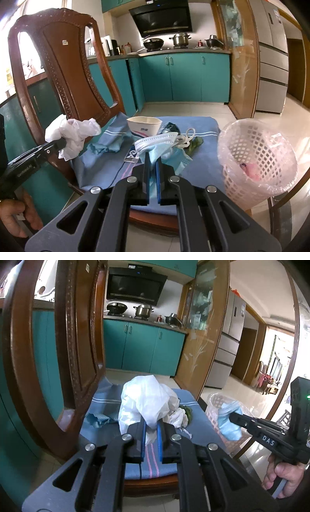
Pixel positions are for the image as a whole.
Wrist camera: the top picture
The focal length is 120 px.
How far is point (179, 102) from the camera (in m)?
1.72
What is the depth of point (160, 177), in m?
0.08
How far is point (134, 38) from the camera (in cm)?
172.0
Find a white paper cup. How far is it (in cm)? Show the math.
Location: (144, 126)
Edge pixels: (128, 126), (159, 127)
Span in the image = √((159 - 128)² + (127 - 126)²) = 31 px
Real span ≈ 8.5 cm
Depth = focal length · real span / span in the image = 120 · 8.5 / 31 = 32.9 cm
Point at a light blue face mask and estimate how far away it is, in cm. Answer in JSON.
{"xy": [160, 145], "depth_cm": 11.8}
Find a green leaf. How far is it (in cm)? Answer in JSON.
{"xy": [195, 144], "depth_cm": 32.8}
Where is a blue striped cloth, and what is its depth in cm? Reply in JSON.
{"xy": [203, 132], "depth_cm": 37.6}
